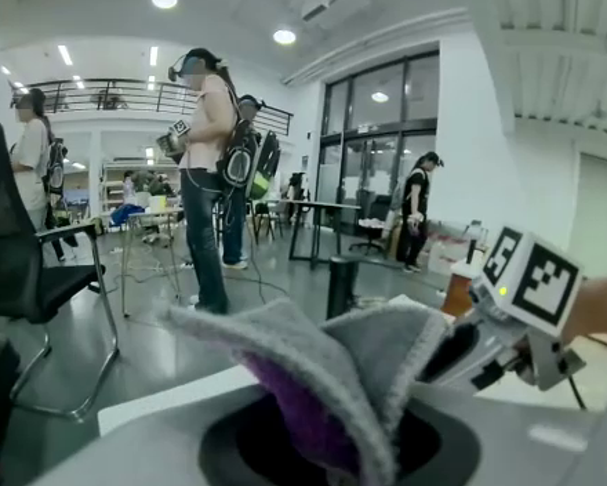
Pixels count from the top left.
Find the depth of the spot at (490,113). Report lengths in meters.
about 2.492 m

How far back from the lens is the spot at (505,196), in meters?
about 2.479 m

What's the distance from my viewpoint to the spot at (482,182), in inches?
about 108.9 in

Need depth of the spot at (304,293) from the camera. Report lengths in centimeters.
about 171.8 cm

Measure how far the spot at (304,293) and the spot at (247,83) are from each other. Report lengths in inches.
about 259.8 in

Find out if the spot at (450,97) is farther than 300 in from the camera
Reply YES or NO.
NO

